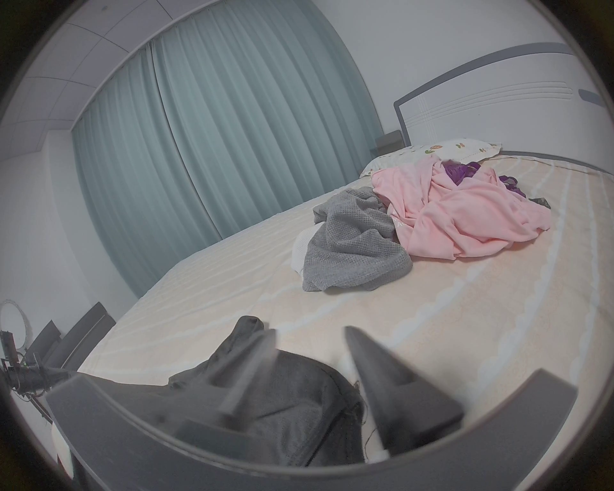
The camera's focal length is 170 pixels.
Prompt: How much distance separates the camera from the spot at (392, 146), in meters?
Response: ~1.075 m.

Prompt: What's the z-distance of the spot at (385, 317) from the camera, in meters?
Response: ~0.145 m.

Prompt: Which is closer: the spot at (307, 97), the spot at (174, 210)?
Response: The spot at (307, 97).

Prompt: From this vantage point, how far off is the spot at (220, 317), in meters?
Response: ~0.250 m.

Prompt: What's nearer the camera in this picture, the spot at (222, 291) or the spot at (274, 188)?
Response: The spot at (222, 291).

